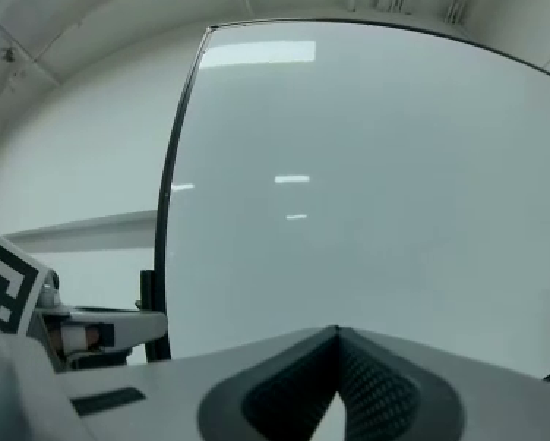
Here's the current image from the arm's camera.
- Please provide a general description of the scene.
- The view shows a large, glossy white panel with a dark frame standing in a pale room, with bright light reflections on its surface. In the foreground are the grey and black textured jaws of a gripper. At the left, another piece of grey and black equipment is visible beside a black-and-white patterned marker.
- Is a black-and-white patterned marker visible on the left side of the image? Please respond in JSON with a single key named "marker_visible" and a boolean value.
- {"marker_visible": true}
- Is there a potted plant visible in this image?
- No, there is no potted plant visible in the image.
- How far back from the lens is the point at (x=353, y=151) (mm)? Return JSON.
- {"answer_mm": 377}
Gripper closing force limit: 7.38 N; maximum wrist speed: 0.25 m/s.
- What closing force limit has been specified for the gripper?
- 7.38 N
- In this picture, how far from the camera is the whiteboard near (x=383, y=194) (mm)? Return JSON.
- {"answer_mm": 350}
